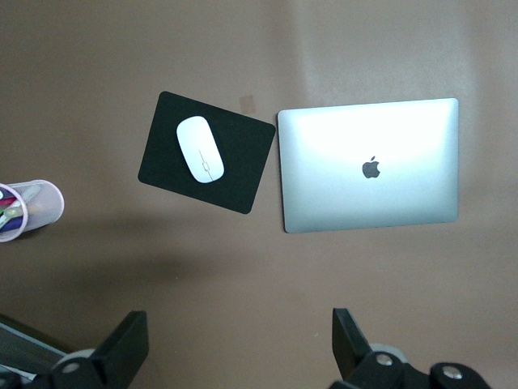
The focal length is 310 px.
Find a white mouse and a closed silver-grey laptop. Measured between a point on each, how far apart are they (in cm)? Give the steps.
White mouse: pixel (201, 150), depth ≈ 51.8 cm
Closed silver-grey laptop: pixel (370, 164), depth ≈ 53.2 cm
Gap in the image plane ≈ 28.5 cm
Depth gap = 53.2 - 51.8 = 1.4 cm
Straight-line distance = sqrt(gap in the image plane^2 + depth gap^2) = sqrt(28.5^2 + 1.4^2) = 28.5 cm
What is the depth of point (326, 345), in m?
0.584
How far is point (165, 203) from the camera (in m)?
0.553
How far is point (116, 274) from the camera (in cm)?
57.1
